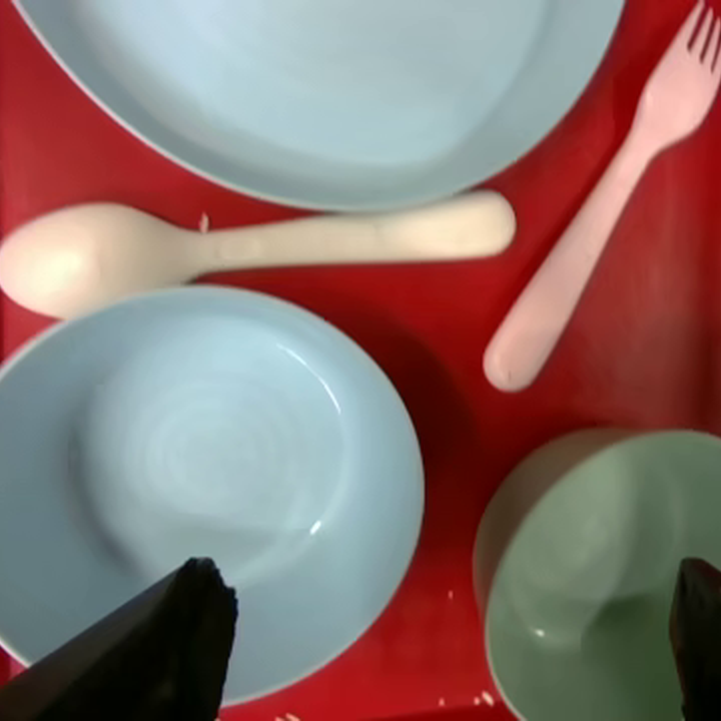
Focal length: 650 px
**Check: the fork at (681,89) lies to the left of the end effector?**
no

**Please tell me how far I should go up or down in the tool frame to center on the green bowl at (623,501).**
In the gripper frame, the vertical correction needed to align with the green bowl at (623,501) is 93 millimetres down.

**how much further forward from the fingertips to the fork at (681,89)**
In the gripper's forward direction, the gap from the tips to the fork at (681,89) measures 178 millimetres.

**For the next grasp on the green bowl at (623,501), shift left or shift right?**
To line up with the green bowl at (623,501), the gripper must shift right.

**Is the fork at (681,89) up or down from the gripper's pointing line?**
To aim directly at the fork at (681,89), the end effector must shift, in its own frame, up.

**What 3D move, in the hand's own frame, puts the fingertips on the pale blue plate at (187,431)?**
In the end effector's own frame, reaching the pale blue plate at (187,431) takes a move of 85 millimetres left, 40 millimetres down and 107 millimetres forward.

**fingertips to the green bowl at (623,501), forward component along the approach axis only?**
The green bowl at (623,501) lies ahead of the gripper tips, along the gripper axis, by 140 millimetres.

